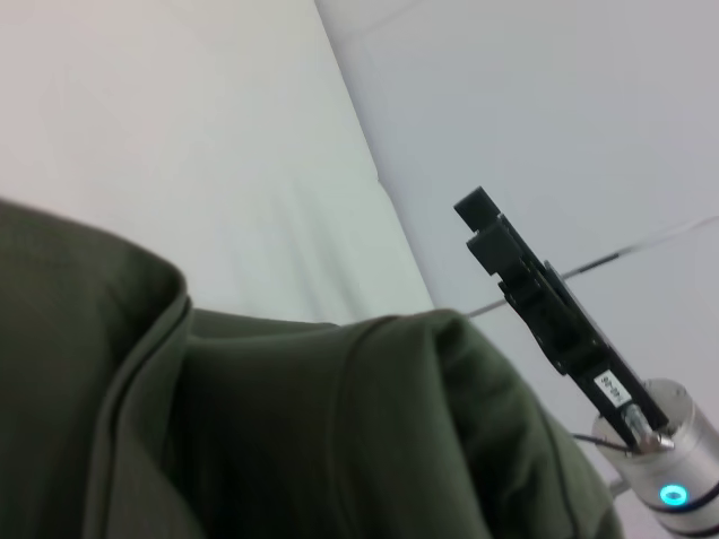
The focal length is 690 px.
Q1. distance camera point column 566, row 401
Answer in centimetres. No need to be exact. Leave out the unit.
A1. 67

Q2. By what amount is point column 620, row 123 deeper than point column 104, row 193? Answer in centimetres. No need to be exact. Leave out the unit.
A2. 43

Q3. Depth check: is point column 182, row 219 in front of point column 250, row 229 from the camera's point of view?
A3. yes

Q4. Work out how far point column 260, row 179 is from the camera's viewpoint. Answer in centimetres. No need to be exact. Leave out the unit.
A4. 41

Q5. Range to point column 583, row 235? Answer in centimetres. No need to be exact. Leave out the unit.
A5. 68

